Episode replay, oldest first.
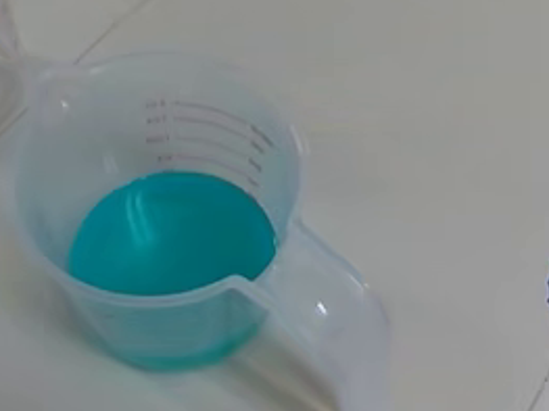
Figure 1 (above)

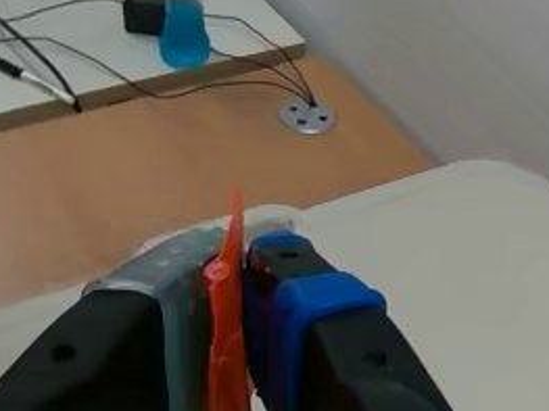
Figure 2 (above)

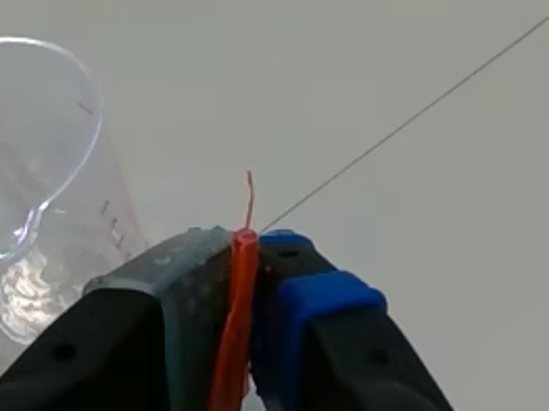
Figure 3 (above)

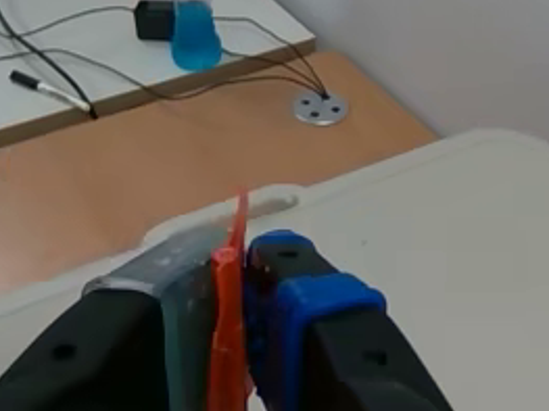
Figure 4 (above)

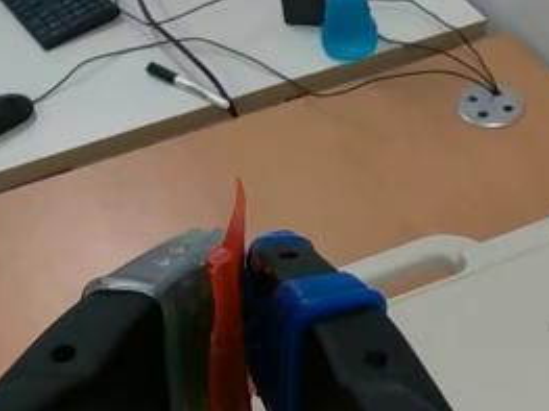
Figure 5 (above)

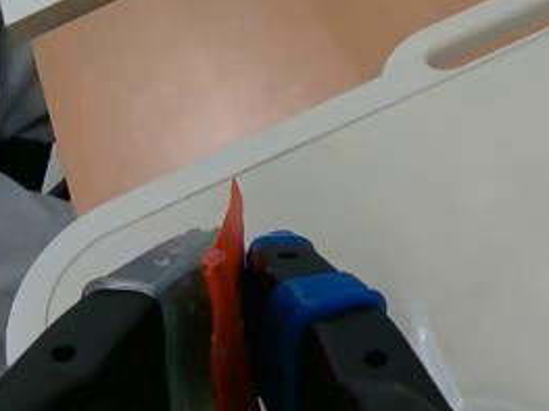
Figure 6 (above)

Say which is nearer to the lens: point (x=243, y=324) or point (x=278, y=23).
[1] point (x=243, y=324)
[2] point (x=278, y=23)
1
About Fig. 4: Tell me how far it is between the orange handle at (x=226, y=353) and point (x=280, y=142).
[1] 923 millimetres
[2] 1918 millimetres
1
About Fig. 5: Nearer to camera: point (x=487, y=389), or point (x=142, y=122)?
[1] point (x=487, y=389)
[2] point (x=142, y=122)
1
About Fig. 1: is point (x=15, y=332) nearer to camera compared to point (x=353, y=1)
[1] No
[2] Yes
2
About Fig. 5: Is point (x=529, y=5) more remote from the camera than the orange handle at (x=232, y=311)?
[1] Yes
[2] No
1
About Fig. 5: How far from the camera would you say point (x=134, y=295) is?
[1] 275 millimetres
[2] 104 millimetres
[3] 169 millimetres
2
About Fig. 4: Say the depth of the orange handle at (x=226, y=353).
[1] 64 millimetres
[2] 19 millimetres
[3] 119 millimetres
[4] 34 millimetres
3
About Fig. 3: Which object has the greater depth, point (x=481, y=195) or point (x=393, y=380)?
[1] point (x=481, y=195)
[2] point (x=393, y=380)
1
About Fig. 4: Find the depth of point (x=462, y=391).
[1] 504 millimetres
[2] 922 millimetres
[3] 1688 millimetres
1
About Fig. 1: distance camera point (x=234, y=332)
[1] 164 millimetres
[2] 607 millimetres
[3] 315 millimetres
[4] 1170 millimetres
3
